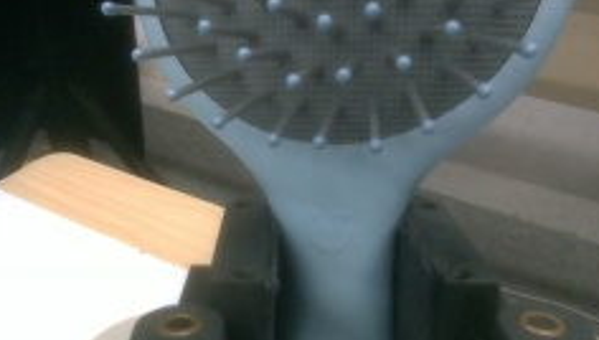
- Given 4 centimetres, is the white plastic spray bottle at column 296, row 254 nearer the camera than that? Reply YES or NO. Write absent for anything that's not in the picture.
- absent
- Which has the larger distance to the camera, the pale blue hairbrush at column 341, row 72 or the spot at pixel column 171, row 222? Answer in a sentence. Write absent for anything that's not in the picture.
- The more distant is the spot at pixel column 171, row 222.
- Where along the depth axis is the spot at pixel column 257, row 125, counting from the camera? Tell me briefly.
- Maybe 8.7 centimetres.
